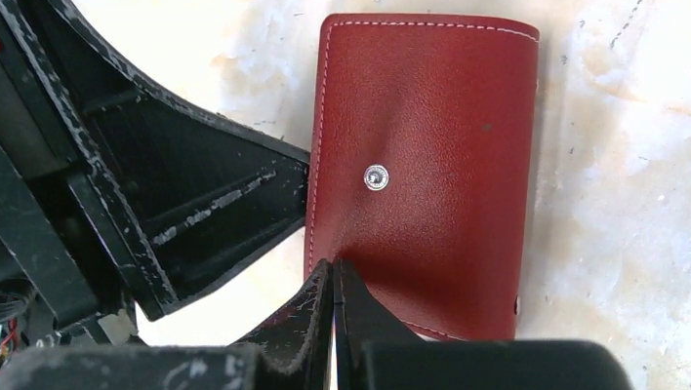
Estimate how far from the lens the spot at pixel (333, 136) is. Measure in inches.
5.8

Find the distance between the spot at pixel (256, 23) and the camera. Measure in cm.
21.3

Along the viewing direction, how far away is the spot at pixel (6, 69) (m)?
0.096

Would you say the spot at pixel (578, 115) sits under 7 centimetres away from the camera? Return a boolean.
false

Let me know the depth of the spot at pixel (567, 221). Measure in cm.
13.9

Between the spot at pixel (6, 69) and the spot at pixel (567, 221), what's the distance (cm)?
16.2

